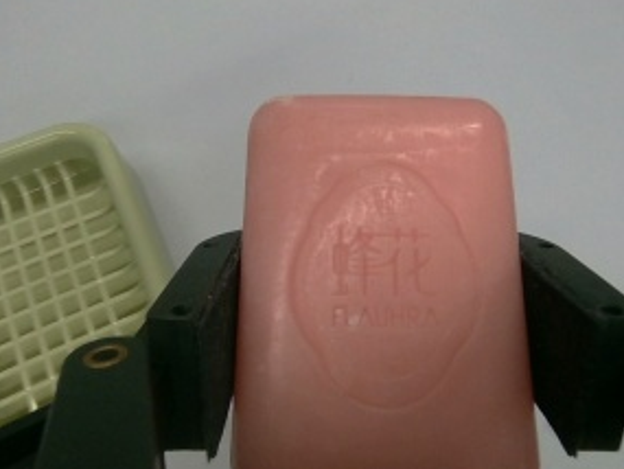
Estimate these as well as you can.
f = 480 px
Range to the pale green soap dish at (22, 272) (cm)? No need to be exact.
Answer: 19 cm
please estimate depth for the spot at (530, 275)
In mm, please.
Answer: 83 mm
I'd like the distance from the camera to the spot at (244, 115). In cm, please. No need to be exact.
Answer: 24 cm
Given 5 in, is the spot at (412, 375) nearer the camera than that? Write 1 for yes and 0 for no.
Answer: 1
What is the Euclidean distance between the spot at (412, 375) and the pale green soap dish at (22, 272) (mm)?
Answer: 171 mm
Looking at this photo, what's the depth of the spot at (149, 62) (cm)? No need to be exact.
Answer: 25 cm
